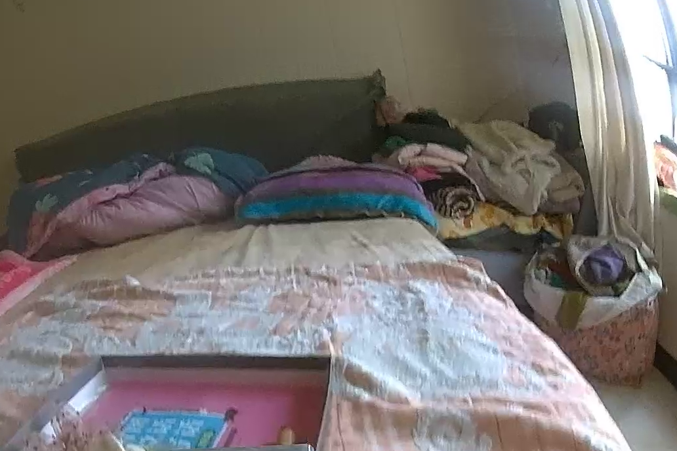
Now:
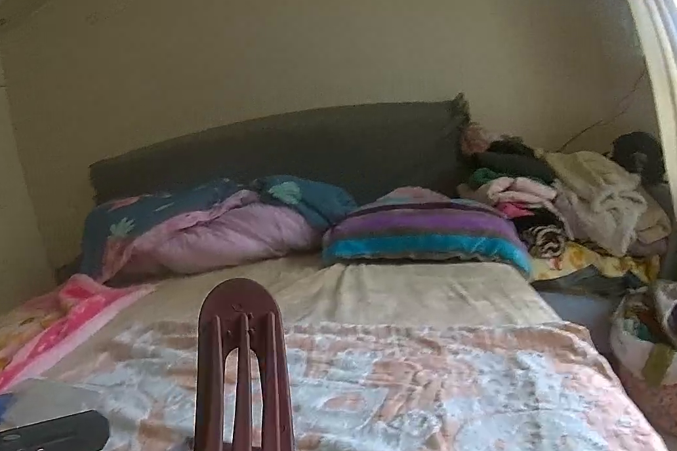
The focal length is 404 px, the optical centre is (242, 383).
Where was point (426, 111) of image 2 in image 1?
[342, 87]
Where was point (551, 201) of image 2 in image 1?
[461, 165]
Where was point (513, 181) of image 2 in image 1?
[423, 148]
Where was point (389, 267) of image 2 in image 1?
[298, 225]
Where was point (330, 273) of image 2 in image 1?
[241, 233]
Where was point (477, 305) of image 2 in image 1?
[376, 250]
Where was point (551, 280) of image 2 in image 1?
[462, 238]
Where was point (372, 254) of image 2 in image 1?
[281, 214]
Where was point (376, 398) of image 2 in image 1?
[273, 320]
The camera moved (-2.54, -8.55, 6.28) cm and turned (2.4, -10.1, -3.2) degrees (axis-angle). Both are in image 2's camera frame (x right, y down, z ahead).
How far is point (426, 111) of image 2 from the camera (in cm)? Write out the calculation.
In image 1: (342, 87)
Lens distortion: too large to triangulate
Depth ≈ 150.2 cm
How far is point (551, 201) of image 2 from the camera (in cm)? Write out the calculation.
In image 1: (461, 165)
Lens distortion: too large to triangulate
Depth ≈ 107.9 cm
